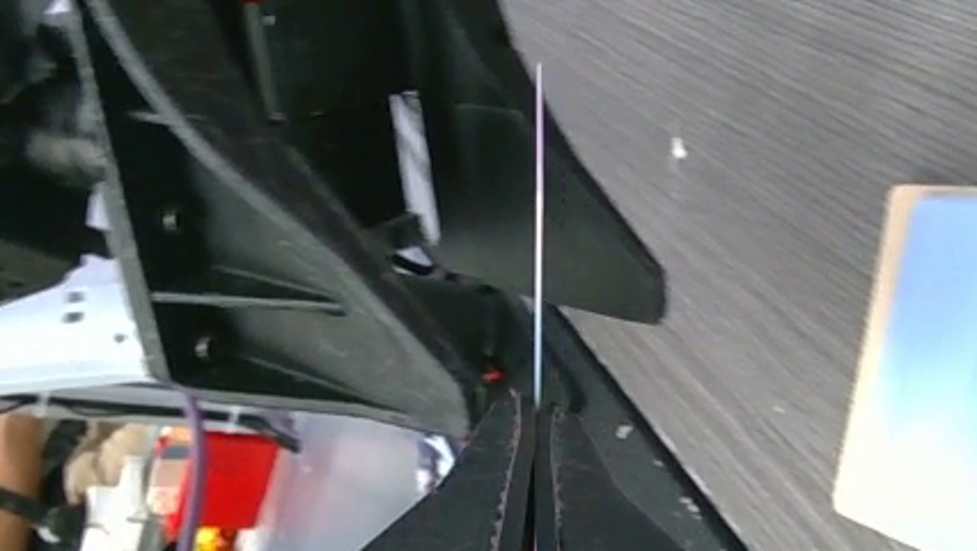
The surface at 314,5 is 19 cm above the tabletop.
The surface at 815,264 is 0 cm above the tabletop.
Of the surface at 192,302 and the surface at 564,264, the surface at 192,302 is higher.
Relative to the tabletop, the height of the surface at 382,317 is 18 cm.
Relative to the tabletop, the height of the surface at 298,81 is 19 cm.
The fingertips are 17 cm off the tabletop.
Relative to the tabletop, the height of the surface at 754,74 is 0 cm.
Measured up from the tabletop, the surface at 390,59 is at 16 cm.
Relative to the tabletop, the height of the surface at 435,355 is 17 cm.
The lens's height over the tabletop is 24 cm.
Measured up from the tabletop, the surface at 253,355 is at 19 cm.
